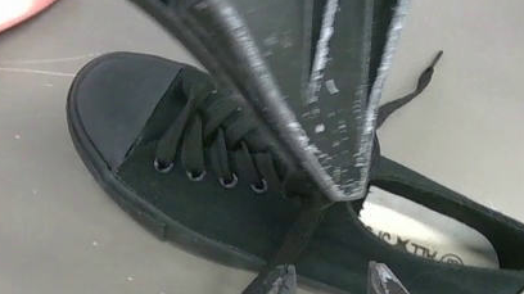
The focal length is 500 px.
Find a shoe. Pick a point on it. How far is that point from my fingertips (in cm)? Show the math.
Where the fingertips would meet: at (329, 277), depth ≈ 14.9 cm
Shoe: at (172, 148), depth ≈ 23.8 cm
Ahead = object depth - fingertip depth = 23.8 - 14.9 = 8.9 cm
Right of the fingertips ≈ -7.4 cm
Down from the fingertips ≈ -5.0 cm
Total distance = √(ahead² + right² + down²) = √(8.9² + (-7.4)² + (-5.0)²) = 12.6 cm
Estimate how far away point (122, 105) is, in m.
0.249
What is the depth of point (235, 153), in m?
0.236
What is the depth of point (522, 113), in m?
0.326
